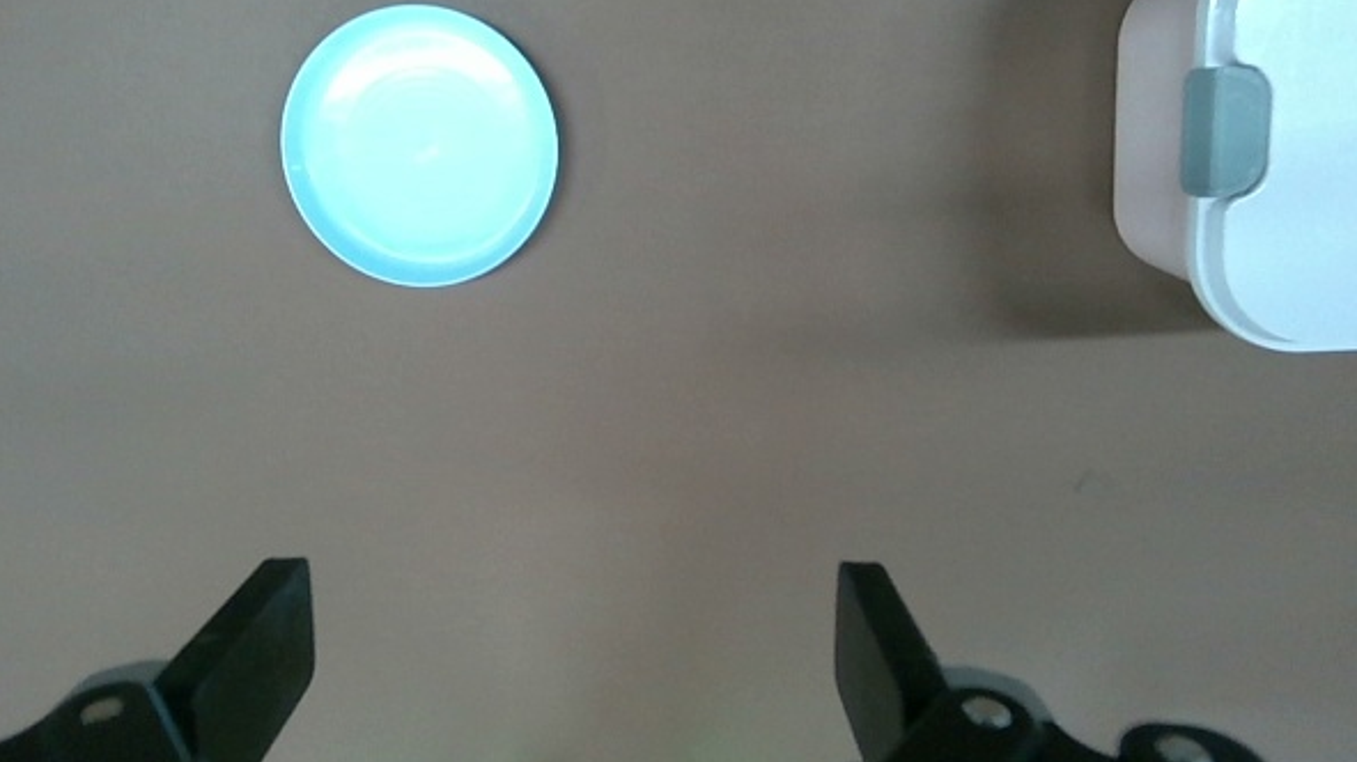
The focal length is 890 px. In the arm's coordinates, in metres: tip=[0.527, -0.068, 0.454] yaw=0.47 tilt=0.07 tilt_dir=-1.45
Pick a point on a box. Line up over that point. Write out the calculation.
Box: pixel (1268, 152)
Spot straight below the gripper: (629, 267)
Error right in the picture ≈ 0.323 m
Error up in the picture ≈ 0.076 m
Picture right, in the arm's axes = (cos(yaw), sin(yaw)) = (cos(0.47), sin(0.47)) = (0.892, 0.453)
Picture up, in the arm's axes = (-sin(yaw), cos(yaw)) = (-0.453, 0.892)
Move = error right × picture right + error up × picture up = 0.323 × (0.892, 0.453) + 0.076 × (-0.453, 0.892) = (0.254, 0.214) m
Target = tip + move = (0.527, -0.068) + (0.254, 0.214) = (0.781, 0.146) m
Distance to move = √(0.254² + 0.214²) = 0.332 m
Lined up to begin with (within 0.02 m)? 0.332 ≥ 0.02, so no
